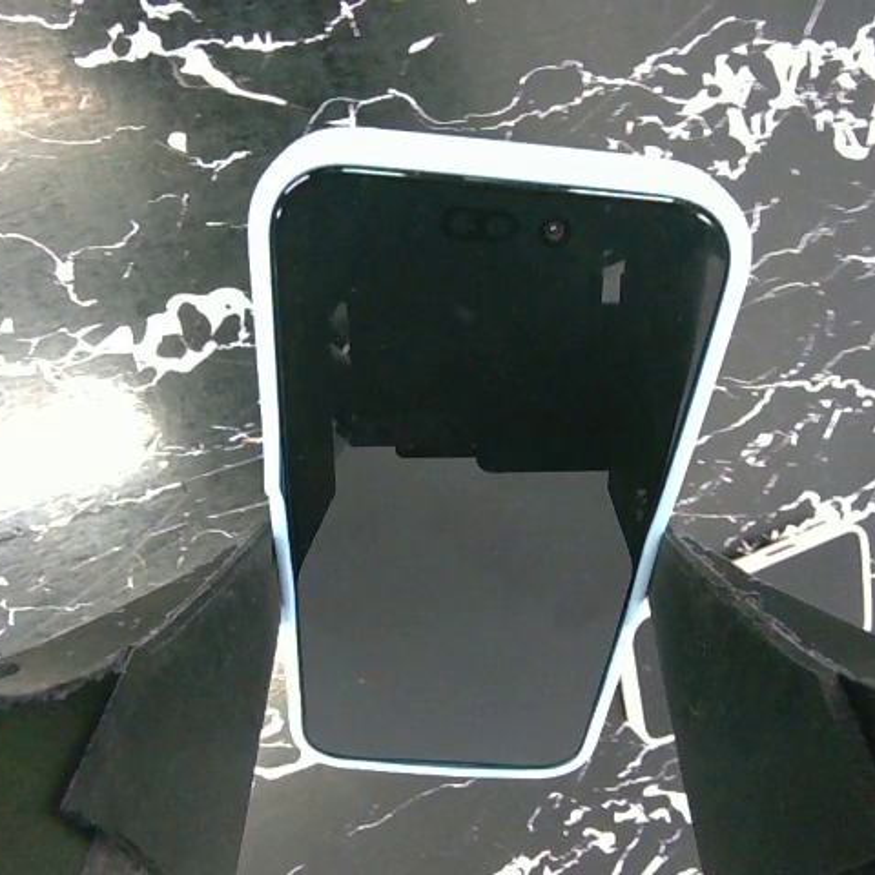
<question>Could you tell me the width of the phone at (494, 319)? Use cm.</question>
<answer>7.4</answer>
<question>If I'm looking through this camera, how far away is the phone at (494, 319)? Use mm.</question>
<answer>112</answer>
